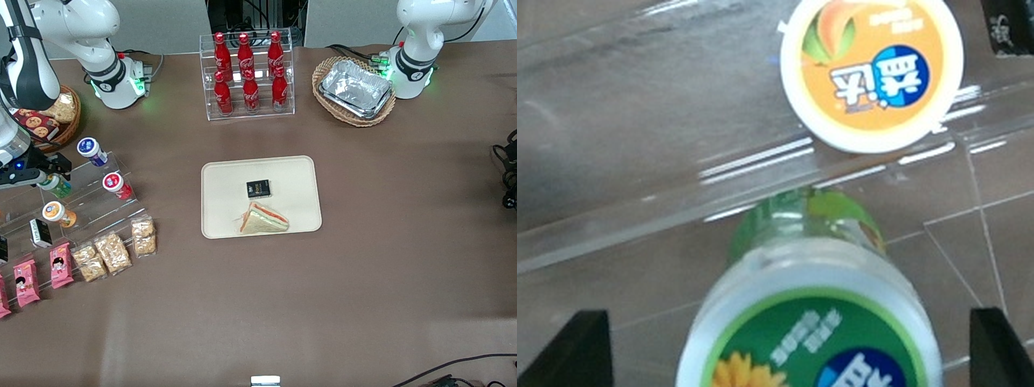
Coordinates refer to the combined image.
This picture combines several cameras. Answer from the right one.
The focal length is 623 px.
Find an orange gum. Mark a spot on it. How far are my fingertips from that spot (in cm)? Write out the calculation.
Where the fingertips would meet: at (796, 316), depth ~ 15.5 cm
Orange gum: at (871, 61), depth ~ 18.2 cm
Forward = object depth - fingertip depth = 18.2 - 15.5 = 2.7 cm
Right of the fingertips ~ 2.1 cm
Down from the fingertips ~ -6.5 cm
Total distance = sqrt(forward**2 + right**2 + down**2) = sqrt(2.7**2 + 2.1**2 + (-6.5)**2) = 7.3 cm
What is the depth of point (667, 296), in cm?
29.6
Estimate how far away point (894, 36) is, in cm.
18.1
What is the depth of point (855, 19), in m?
0.18
